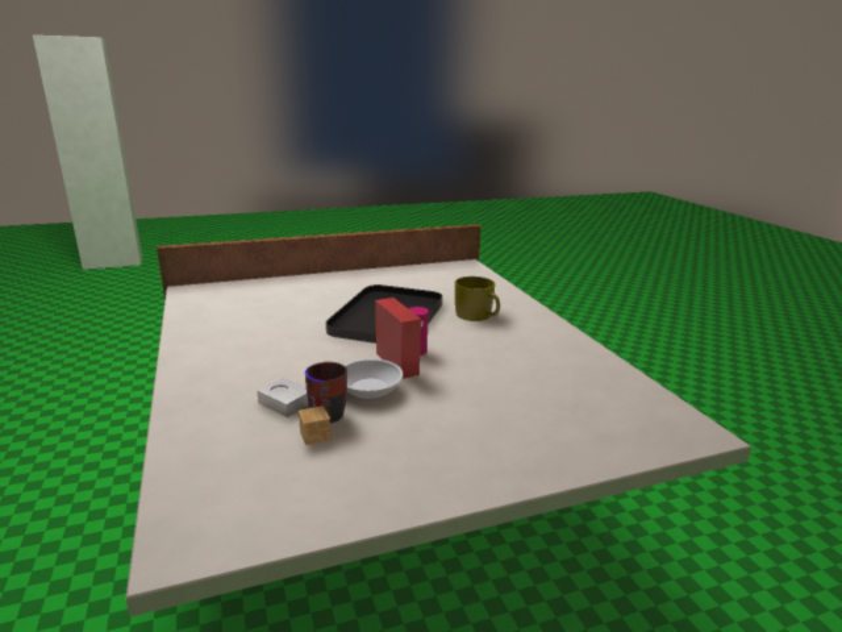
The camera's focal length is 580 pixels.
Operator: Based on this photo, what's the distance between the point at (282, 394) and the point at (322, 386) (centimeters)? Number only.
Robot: 11
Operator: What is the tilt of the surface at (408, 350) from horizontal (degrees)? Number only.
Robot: 90
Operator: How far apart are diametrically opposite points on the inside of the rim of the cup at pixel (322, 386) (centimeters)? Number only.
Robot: 6
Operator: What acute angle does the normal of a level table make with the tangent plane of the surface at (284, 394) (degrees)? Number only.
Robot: 84
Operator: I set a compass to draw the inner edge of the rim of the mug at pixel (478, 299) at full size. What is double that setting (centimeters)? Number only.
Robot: 9
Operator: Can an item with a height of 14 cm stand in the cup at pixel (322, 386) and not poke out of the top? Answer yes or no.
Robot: no
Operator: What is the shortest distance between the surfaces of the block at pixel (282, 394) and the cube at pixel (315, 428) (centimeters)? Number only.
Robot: 5
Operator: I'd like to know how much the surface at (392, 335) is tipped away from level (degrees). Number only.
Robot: 90
